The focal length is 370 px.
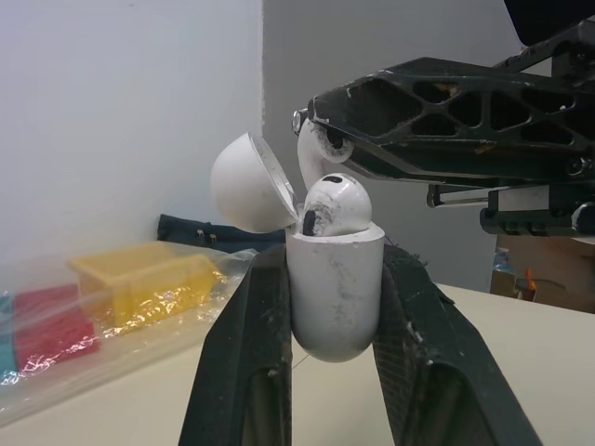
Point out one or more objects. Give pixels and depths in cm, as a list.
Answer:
- lid (245, 182): 7.2 cm
- case (334, 316): 7.2 cm
- seated bud (336, 205): 7.0 cm

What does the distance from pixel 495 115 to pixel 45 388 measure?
400 mm

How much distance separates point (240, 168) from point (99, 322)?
0.39 metres

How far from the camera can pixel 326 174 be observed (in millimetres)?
81

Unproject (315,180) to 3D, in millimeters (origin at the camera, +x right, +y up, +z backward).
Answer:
(4, 10, -81)

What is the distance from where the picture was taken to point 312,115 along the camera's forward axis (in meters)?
0.08

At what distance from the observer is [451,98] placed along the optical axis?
0.248 feet

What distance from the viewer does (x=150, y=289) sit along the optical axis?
0.44m

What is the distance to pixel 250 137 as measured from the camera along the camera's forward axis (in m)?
0.08

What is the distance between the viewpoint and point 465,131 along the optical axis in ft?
0.25

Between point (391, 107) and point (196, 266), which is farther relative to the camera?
point (196, 266)

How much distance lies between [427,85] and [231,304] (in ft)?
0.20

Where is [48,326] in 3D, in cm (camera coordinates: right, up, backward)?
(-25.3, -10.3, -36.8)

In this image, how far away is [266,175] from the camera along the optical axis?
71mm

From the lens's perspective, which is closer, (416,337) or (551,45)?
(416,337)

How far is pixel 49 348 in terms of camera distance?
342mm

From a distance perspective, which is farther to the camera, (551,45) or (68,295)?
(68,295)

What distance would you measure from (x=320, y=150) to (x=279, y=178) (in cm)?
1.1
